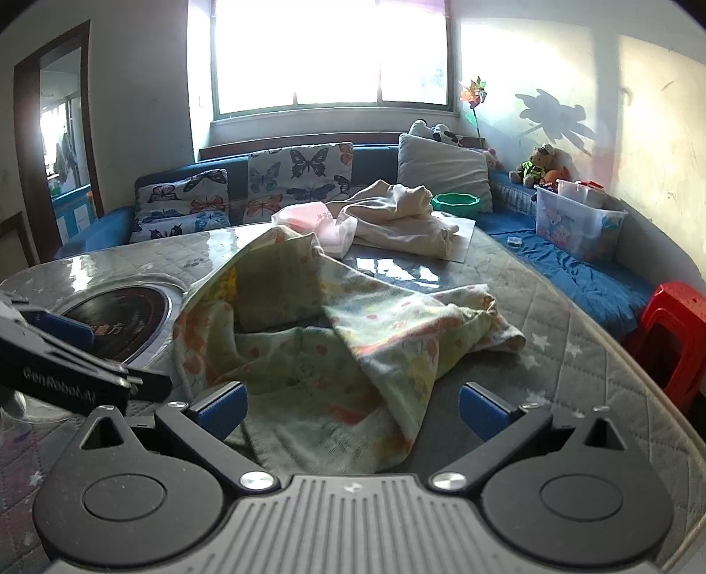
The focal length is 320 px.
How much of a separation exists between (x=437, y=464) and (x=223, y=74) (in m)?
3.04

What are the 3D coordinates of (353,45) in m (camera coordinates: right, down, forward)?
(0.013, -2.209, 2.159)

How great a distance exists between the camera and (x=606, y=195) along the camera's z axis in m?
1.15

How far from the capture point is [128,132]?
62.56 inches

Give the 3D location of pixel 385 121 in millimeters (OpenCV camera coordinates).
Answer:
(274, -1514, 2408)

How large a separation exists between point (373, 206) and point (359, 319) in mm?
332

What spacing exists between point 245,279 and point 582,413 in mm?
309

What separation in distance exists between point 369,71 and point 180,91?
1.58 metres

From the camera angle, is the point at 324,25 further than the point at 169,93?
Yes

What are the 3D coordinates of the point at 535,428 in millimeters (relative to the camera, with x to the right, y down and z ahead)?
(46, 31, 69)

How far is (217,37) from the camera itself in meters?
1.92

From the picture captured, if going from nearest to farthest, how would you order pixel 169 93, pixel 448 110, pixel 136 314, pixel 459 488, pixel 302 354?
pixel 459 488 < pixel 302 354 < pixel 136 314 < pixel 169 93 < pixel 448 110

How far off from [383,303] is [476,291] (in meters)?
0.10

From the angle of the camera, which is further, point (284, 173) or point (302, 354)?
point (284, 173)

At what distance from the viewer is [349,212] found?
0.53 m

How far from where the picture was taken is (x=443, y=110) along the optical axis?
8.201ft

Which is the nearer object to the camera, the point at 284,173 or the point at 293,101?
the point at 284,173

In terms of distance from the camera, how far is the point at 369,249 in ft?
1.59

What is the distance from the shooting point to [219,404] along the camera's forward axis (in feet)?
0.31

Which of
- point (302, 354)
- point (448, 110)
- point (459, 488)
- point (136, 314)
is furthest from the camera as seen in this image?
point (448, 110)

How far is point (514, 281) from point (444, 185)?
1584 mm

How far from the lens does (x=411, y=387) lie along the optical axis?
205mm

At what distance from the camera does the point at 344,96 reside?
7.850 ft
